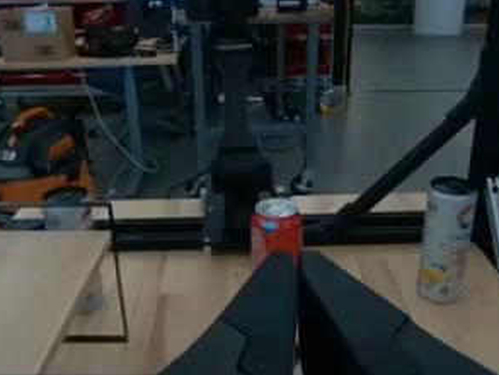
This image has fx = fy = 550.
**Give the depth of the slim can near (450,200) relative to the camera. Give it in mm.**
655mm

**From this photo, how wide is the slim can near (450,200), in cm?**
5.6cm

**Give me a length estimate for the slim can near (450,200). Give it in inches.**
6.4in

